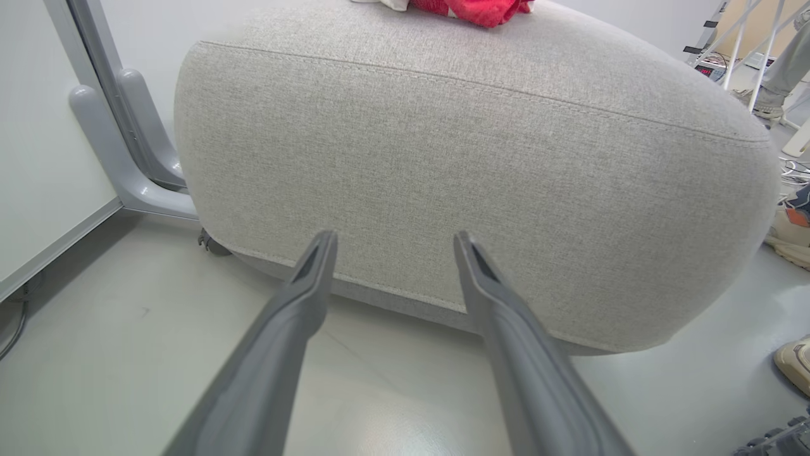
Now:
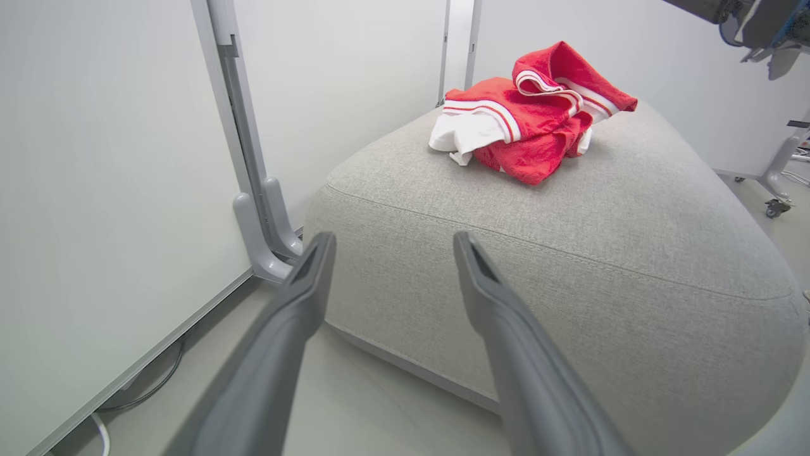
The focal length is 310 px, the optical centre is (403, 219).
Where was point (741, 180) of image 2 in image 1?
hidden
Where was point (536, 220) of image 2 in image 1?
[501, 60]
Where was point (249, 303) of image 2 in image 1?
[124, 245]
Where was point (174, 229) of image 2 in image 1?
out of view
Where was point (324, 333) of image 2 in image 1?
[232, 270]
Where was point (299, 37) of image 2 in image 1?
out of view
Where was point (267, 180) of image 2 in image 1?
[124, 73]
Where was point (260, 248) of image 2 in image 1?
[127, 170]
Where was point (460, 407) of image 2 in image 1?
[403, 328]
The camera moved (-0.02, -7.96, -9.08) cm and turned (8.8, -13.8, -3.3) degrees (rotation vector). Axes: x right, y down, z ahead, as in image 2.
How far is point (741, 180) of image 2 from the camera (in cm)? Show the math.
Match in image 1: hidden, so can't triangulate
Estimated depth: about 116.2 cm
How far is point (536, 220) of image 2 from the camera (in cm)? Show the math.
Match in image 1: (501, 60)
Lens distortion: small
Corrected for the turn = (501, 60) rotated by (-8.8, 13.8, 3.3) degrees = (590, 110)
Disparity in y = 110 - 220 = -110 px
Pixels from centre = 110 - 219 = -109 px
Depth = (focal length * move down - pixels from centre * move ahead) / disparity = (310 * (-7.96) - (-109) * (-9.08)) / (-110) = (-2467.6 - 989.72) / (-110) = -3457.32 / (-110) = 31.4 cm
